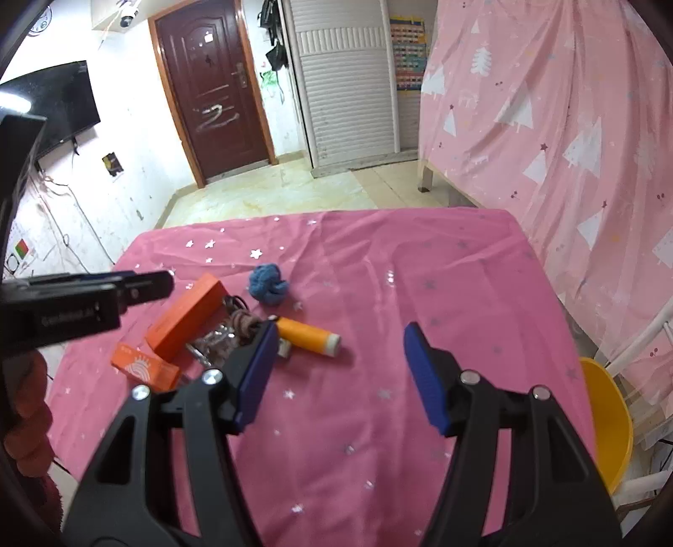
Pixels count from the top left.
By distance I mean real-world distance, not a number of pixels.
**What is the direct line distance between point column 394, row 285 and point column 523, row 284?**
12.4 cm

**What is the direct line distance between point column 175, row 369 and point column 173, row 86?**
277.0 cm

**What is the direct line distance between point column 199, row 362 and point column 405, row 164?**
223.1 cm

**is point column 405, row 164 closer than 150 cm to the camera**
No

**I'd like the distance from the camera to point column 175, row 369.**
15.2 cm

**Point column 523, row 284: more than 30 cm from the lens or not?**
No

